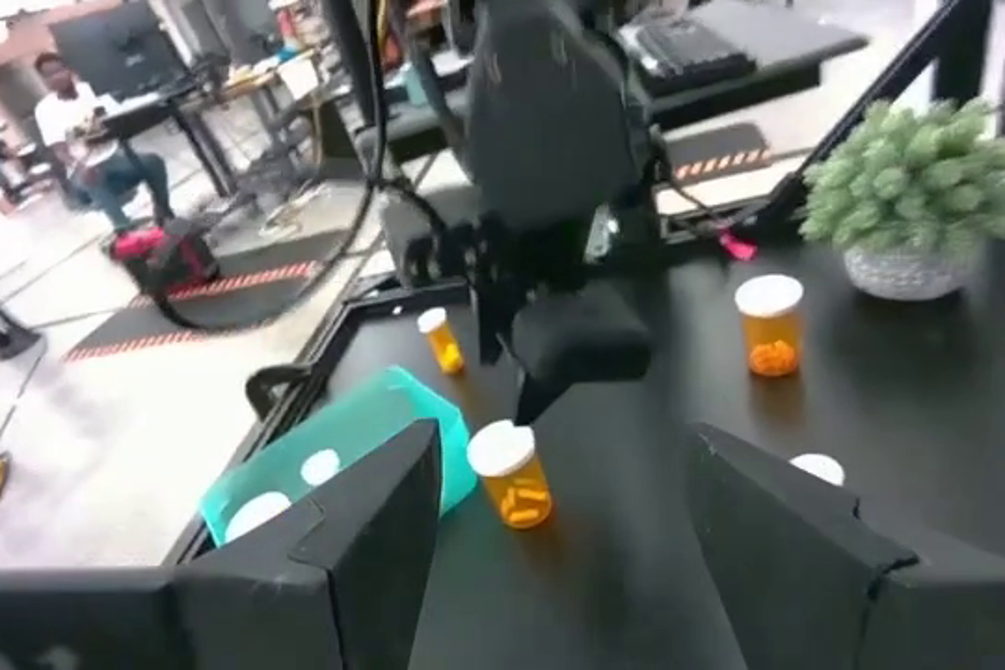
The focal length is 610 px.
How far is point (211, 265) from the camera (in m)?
3.436
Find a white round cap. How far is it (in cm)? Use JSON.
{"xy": [771, 291], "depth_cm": 44.1}
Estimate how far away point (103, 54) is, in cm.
335.5
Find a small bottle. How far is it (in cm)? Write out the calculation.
Position in the image: (501, 447)
Edge pixels: (494, 422), (525, 527)
Size in the image = √((525 - 494)² + (527 - 422)²) = 109 px
Real size ≈ 7.7 cm
Depth = focal length × real size / size in the image = 610 × 7.7 / 109 = 43.1 cm
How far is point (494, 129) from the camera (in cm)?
20.8
